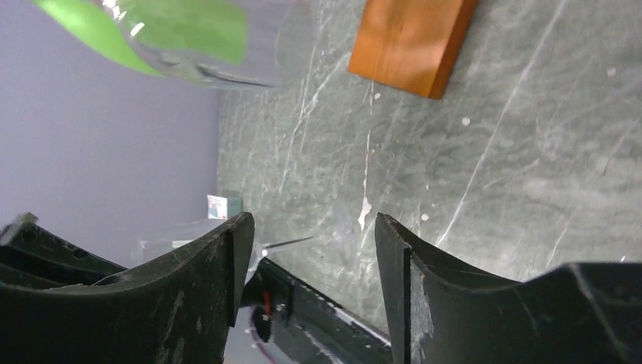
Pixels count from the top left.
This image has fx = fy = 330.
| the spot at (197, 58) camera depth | 16.8 centimetres |
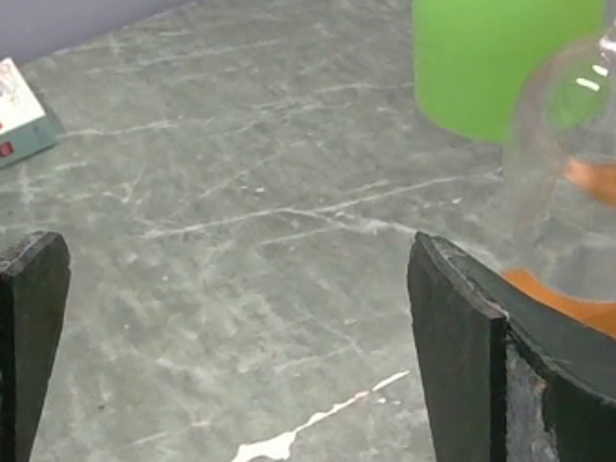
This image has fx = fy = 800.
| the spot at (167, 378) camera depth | 48.8 centimetres |
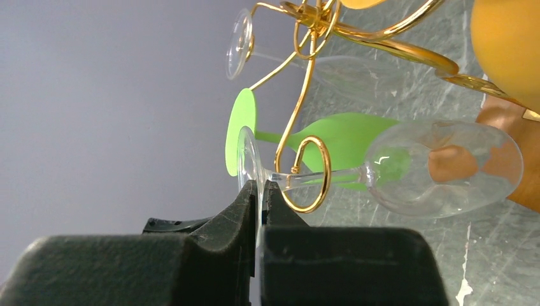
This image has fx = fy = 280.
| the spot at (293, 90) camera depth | 85.2 centimetres |
